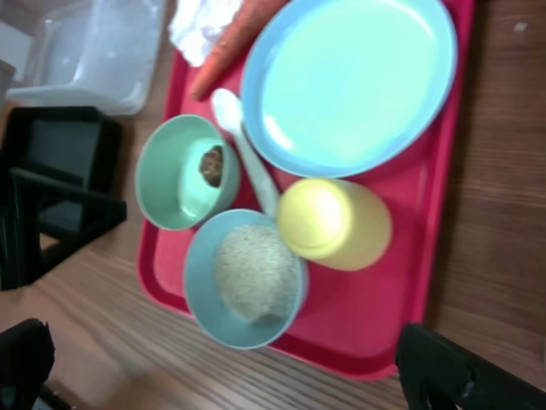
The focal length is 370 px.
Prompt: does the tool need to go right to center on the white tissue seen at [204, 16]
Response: nope

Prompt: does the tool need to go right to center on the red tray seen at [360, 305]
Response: yep

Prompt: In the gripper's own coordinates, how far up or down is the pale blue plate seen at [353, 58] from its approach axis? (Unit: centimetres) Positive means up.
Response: 5.3

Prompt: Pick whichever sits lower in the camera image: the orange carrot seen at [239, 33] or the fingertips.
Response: the fingertips

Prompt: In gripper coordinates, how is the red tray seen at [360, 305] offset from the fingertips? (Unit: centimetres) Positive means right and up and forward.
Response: 11.4, -13.2, 17.2

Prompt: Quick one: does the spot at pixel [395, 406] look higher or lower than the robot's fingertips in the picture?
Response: lower

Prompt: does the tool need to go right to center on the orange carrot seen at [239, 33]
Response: yep

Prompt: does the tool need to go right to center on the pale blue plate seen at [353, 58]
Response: yep

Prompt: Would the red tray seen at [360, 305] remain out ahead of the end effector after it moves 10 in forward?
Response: nope

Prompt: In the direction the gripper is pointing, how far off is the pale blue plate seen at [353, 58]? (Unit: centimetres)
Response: 28.7

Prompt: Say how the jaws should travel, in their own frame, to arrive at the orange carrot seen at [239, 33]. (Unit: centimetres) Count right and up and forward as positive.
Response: 1.6, 7.4, 34.5

